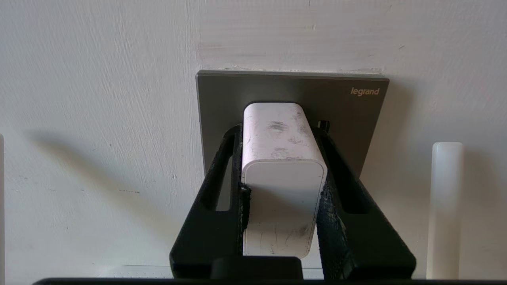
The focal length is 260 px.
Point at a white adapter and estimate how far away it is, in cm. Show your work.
Location: (284, 168)
Edge pixels: (241, 178), (324, 181)
Apparent size = √((324 − 241)² + (181 − 178)²) = 83 px
Actual size ≈ 2.9 cm
Distance from the camera = focal length × actual size / apparent size = 260 × 2.9 / 83 = 9.1 cm
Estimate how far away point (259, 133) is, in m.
0.102
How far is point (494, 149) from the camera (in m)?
0.150
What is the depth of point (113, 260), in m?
0.201
